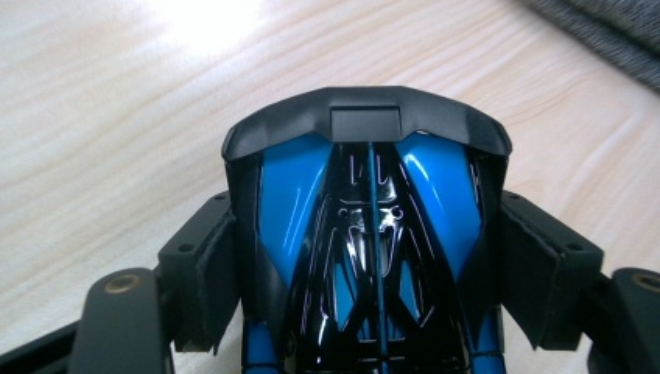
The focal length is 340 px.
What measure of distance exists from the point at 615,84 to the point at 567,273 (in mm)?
172

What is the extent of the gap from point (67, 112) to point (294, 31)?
10.5cm

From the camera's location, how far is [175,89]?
0.478 ft

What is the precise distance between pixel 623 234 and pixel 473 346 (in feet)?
0.380

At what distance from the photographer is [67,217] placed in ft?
0.393

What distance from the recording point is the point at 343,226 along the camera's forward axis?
77mm

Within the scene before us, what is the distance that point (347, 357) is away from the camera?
75 millimetres

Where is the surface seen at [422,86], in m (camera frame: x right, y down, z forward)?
(0.044, -0.048, 0.162)

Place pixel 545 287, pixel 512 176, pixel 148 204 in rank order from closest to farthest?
pixel 545 287 → pixel 148 204 → pixel 512 176

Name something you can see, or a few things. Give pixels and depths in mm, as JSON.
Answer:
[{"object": "toy car", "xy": [371, 234], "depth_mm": 76}]

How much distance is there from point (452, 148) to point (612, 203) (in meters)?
0.121

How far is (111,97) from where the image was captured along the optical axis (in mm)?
141

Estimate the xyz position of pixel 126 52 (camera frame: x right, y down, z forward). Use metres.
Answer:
(-0.091, -0.061, 0.151)

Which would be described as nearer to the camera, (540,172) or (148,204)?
(148,204)

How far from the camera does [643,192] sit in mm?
151

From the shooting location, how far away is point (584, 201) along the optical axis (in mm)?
146

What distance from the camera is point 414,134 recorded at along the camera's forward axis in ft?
0.250
